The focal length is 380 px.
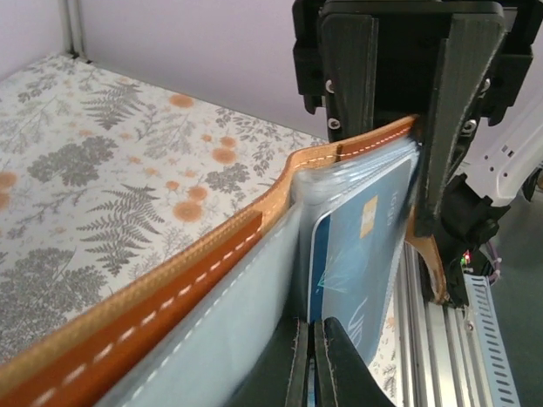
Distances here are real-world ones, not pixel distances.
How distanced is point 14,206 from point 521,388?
2.267 feet

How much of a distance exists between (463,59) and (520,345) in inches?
21.26

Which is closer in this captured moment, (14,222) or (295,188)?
(295,188)

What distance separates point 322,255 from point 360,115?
6.2 cm

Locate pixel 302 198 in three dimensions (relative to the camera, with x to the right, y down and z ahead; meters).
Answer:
(0.007, -0.001, 0.088)

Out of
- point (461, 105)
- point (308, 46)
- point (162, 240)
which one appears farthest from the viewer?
point (162, 240)

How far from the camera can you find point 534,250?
2.161 feet

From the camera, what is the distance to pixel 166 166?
2.014 ft

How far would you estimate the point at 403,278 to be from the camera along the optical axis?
55.3 centimetres

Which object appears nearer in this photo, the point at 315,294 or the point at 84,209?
the point at 315,294

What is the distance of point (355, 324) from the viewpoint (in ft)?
0.393

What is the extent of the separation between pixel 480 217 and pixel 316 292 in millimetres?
474

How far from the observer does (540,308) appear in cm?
56.1

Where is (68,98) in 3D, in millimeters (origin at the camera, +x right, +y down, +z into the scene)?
(-350, -183, 682)

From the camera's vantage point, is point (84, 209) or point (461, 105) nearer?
point (461, 105)

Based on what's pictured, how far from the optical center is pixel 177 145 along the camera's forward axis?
25.84 inches

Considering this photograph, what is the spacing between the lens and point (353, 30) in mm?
138

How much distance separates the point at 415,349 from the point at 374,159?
447 mm

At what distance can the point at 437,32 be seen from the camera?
0.452ft

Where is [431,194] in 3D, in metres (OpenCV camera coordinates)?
(0.052, -0.003, 0.119)

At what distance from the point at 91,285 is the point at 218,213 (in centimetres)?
19.2

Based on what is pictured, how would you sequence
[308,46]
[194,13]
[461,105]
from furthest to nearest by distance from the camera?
[194,13]
[308,46]
[461,105]

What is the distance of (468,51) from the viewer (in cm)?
12.5
